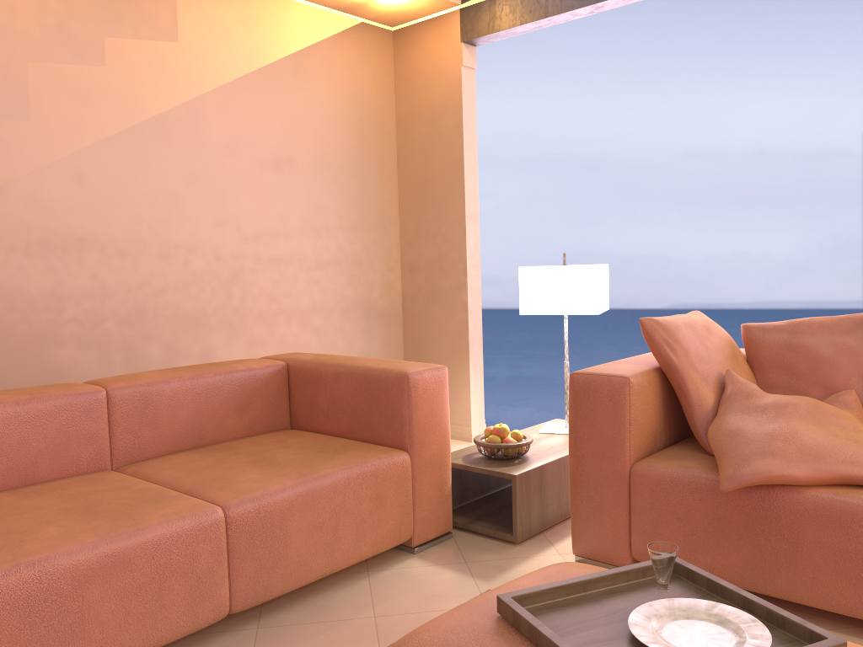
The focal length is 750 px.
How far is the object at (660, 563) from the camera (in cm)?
151.7
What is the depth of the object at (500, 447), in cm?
296.8
